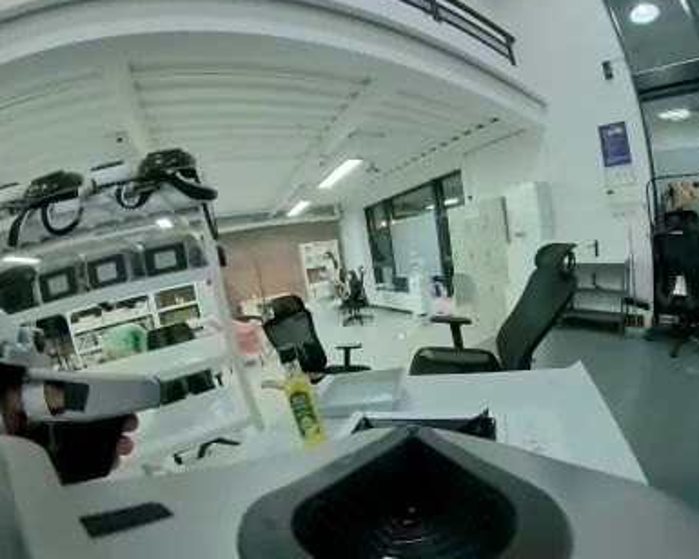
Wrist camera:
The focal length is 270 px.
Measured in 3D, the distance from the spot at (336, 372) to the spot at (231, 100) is 255 cm.
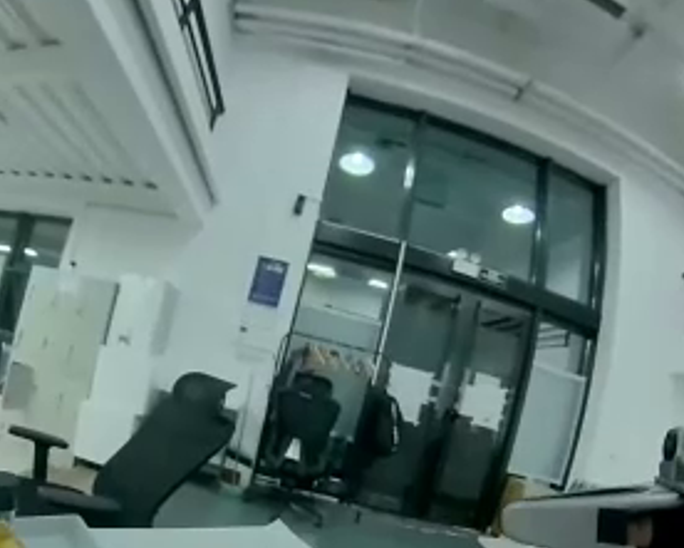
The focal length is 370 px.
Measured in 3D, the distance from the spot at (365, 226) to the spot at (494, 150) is 214 cm.
